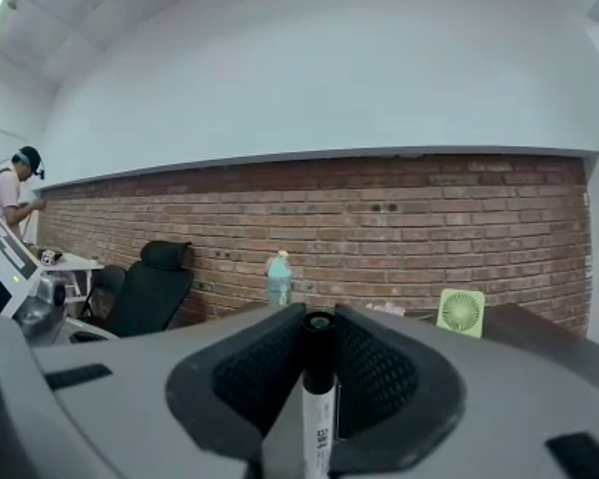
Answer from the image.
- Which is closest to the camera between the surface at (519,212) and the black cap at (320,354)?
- The black cap at (320,354) is closest.
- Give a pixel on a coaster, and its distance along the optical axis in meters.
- This image doesn't seem to have a coaster in it.
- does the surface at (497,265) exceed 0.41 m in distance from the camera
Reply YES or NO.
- YES
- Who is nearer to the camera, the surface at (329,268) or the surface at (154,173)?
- The surface at (329,268) is closer.
